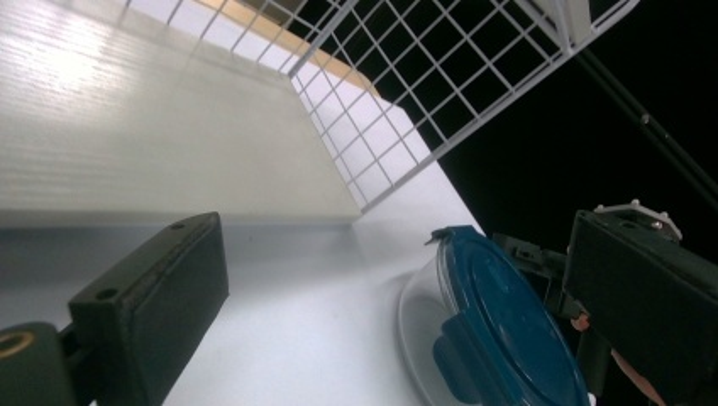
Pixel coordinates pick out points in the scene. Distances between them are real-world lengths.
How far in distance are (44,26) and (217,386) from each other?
0.185 metres

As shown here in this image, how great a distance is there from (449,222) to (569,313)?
0.567 ft

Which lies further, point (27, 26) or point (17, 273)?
point (27, 26)

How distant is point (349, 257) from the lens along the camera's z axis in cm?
26.7

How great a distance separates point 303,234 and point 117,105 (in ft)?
0.410

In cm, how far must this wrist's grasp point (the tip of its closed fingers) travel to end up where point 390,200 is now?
26.4

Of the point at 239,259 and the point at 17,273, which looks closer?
the point at 17,273

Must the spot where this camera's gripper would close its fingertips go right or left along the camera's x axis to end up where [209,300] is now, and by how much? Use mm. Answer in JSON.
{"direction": "left", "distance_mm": 42}

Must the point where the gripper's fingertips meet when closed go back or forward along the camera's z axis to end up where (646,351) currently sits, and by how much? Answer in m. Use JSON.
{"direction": "back", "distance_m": 0.043}

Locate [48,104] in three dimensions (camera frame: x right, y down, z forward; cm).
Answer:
(-13.0, -4.1, 15.2)

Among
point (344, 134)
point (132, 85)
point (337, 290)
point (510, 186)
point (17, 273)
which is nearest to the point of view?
point (17, 273)

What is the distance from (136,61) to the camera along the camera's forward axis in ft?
0.667

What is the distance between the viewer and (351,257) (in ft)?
0.881

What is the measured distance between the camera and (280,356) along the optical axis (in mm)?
178

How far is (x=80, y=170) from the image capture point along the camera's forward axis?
146 millimetres

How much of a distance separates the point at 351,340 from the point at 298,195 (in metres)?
0.096

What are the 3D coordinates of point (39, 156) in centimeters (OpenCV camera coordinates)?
(-12.1, -1.8, 13.8)

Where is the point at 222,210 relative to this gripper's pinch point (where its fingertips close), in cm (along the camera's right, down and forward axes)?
(-7.9, -0.4, 7.3)

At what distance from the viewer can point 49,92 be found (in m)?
0.155

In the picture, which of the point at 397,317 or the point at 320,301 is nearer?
the point at 320,301

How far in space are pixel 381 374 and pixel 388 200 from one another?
18.7 centimetres

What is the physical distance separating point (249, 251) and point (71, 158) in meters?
0.090

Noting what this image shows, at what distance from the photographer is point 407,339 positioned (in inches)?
10.12

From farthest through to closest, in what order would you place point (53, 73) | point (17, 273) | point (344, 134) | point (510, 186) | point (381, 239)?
point (510, 186)
point (344, 134)
point (381, 239)
point (53, 73)
point (17, 273)

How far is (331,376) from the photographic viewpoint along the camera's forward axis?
0.633 feet

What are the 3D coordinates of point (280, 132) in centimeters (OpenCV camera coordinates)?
(-5.8, -5.1, 26.9)

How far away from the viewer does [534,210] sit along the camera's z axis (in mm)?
1122
